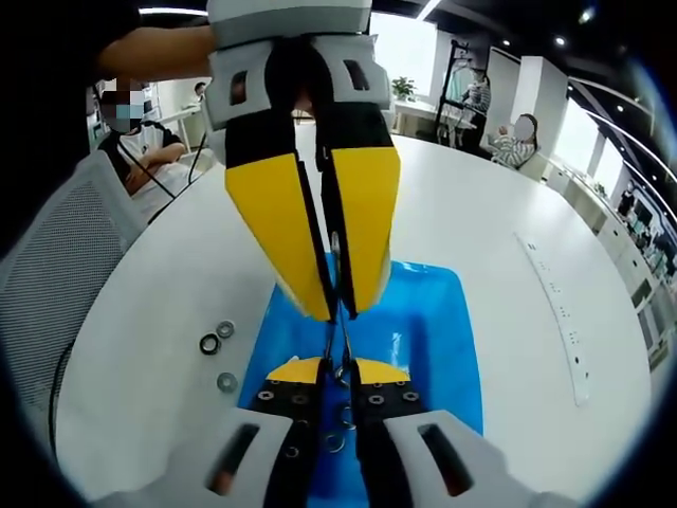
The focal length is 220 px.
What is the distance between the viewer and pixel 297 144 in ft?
1.561

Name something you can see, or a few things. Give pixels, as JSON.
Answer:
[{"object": "tweezers", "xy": [345, 344]}]

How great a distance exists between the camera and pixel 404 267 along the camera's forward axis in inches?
5.89

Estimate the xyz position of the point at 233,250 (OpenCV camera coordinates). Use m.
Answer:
(-0.113, -0.009, 0.220)

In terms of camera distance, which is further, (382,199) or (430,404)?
(430,404)

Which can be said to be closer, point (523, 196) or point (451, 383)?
point (451, 383)

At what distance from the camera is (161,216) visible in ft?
0.853

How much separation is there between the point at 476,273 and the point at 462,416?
6.86 inches

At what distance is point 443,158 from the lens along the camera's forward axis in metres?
0.505

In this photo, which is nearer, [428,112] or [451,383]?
[451,383]

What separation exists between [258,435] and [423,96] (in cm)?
428.6

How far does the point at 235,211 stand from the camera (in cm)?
27.1

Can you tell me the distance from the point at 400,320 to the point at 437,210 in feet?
0.670

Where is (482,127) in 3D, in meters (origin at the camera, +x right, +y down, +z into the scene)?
(1.397, -1.281, 1.568)

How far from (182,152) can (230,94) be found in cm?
104.0

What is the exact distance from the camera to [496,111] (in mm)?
2446

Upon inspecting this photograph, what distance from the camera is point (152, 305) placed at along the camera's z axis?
0.160 metres

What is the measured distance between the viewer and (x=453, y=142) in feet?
5.852
